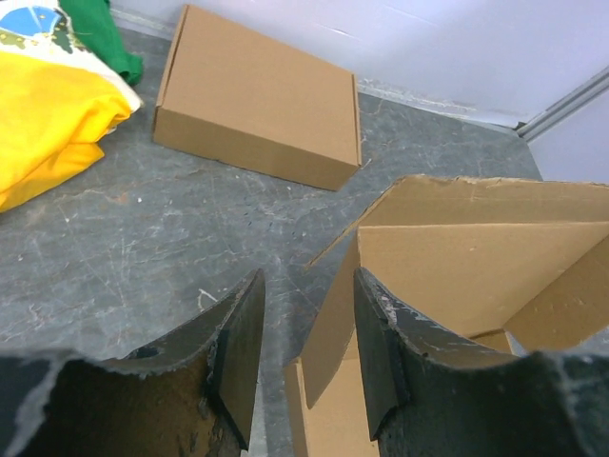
The picture puts pixel (132, 337) at a depth of 14.0 inches.
The picture puts pixel (367, 65) at a depth of 24.6 inches.
The picture puts pixel (140, 103) at a depth of 16.0 inches.
The picture puts pixel (489, 94) at a depth of 30.1 inches.
The picture puts pixel (111, 245) at a depth of 15.0 inches.
